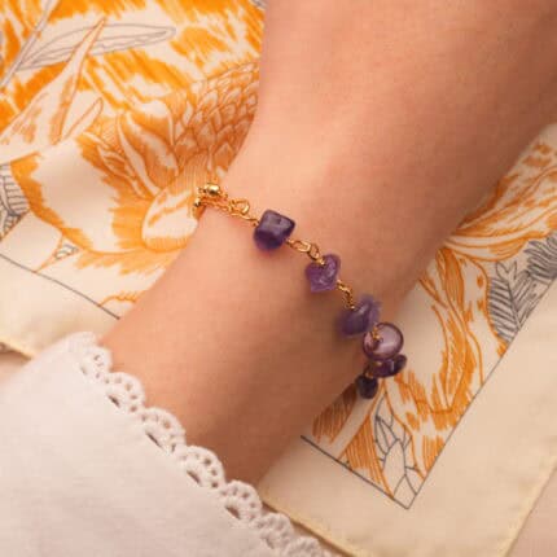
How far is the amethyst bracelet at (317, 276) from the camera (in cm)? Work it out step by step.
Edge pixels: (211, 183), (383, 379)
Actual size: about 6.4 cm
Apparent size = sqrt((383 - 211)^2 + (379 - 183)^2) = 261 px
Focal length: about 960 px
Depth = focal length * actual size / apparent size = 960 * 6.4 / 261 = 23.5 cm
